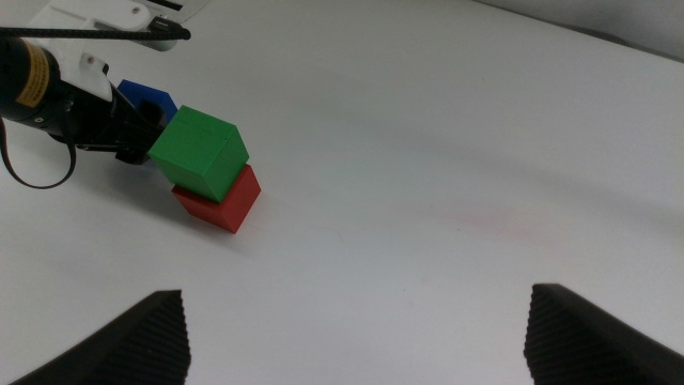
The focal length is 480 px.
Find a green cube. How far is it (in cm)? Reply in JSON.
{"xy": [198, 153], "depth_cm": 38.2}
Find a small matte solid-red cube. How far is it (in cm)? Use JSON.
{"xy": [224, 214], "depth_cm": 42.1}
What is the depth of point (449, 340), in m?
0.396
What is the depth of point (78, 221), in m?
0.460
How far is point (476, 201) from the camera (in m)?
0.451
